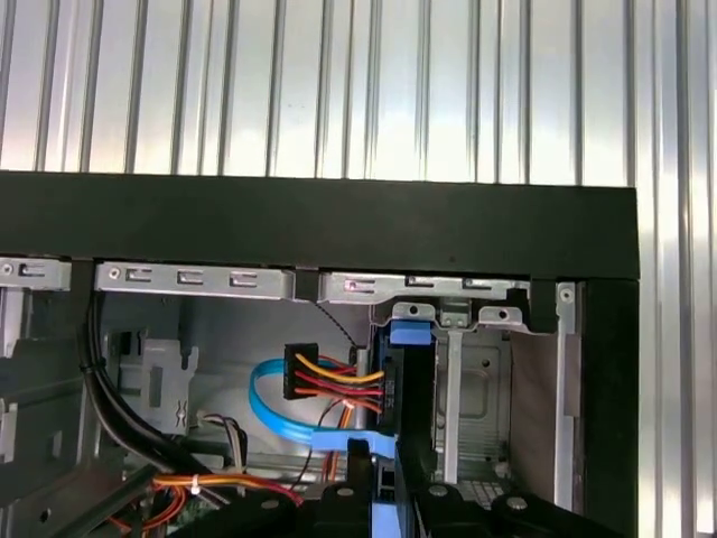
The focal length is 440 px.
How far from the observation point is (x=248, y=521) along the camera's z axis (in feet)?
0.304

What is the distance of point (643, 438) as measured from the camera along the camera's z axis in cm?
32.3

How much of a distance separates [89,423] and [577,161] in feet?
1.223

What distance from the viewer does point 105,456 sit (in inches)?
9.97

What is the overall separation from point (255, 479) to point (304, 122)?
0.262 m

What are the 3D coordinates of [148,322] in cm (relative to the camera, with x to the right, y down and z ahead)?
(-14.1, 3.2, 29.4)

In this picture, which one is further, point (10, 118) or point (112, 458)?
point (10, 118)

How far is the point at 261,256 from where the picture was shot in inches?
6.81

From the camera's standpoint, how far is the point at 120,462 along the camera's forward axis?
0.879ft

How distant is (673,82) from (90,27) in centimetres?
48.1

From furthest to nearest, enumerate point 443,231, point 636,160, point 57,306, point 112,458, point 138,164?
point 138,164, point 636,160, point 112,458, point 57,306, point 443,231

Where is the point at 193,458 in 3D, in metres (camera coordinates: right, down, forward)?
(-0.095, 0.105, 0.252)

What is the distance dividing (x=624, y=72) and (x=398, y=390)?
323mm

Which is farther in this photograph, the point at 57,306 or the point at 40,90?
the point at 40,90

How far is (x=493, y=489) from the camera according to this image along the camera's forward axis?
315 mm

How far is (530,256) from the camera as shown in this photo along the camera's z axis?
0.542 feet

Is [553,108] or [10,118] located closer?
[553,108]

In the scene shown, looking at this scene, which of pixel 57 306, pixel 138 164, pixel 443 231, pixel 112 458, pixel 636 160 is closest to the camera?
pixel 443 231

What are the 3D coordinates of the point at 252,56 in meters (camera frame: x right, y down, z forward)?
(-0.088, -0.181, 0.365)

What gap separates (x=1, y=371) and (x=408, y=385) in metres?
0.168

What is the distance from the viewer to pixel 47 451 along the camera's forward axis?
20.7cm

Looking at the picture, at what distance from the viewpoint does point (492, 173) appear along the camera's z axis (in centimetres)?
34.4

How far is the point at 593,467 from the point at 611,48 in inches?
13.03
